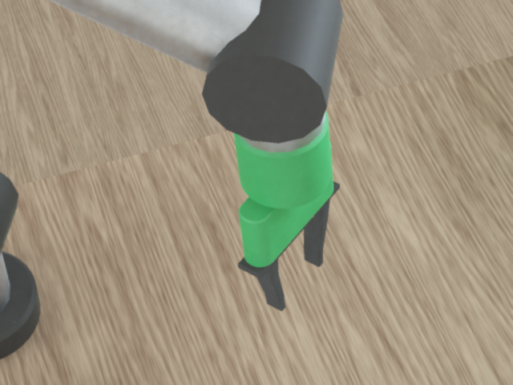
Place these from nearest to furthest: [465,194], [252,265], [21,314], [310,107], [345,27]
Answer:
[310,107] → [252,265] → [21,314] → [465,194] → [345,27]

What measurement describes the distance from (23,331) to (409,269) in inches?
15.00

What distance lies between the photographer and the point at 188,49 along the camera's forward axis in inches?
38.22

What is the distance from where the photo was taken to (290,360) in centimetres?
130.0

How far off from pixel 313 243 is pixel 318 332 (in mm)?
147

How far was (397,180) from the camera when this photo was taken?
1441 millimetres

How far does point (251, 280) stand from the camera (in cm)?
136.0

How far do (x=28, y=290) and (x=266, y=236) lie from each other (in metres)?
0.32

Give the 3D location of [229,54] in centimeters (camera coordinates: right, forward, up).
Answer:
(-1.9, 95.7, 9.5)

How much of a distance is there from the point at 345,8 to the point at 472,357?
1479mm

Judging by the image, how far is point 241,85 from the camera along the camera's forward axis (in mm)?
972

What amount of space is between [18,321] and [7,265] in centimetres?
6.8

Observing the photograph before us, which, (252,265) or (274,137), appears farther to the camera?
(252,265)

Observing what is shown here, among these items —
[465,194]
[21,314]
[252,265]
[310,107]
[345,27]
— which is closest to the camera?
[310,107]

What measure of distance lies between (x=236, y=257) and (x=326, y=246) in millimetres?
92

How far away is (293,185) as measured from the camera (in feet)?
3.49

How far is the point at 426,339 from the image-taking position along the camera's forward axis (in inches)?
51.70

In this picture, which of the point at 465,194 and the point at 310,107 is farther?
the point at 465,194

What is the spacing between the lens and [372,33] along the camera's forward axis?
8.665 feet

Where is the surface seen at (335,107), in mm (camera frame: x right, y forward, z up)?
(86, 1508, 92)

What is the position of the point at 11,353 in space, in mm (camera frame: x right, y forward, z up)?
(-231, 1303, -152)

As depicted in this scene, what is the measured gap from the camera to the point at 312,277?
4.468ft
